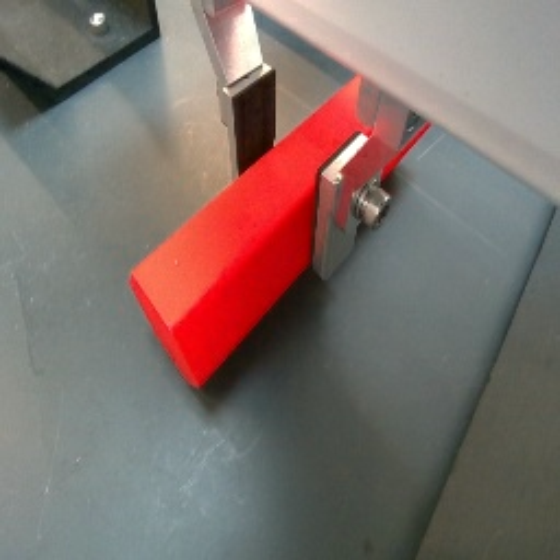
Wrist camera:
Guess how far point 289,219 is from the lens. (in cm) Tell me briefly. Somewhere near 12.7 cm.
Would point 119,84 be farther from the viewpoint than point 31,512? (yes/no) yes
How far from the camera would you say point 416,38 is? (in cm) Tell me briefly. Estimated at 6.7 cm.
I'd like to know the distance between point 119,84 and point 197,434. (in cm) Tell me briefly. Around 17.5 cm.
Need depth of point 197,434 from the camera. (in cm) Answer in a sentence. That's 12.9 cm.
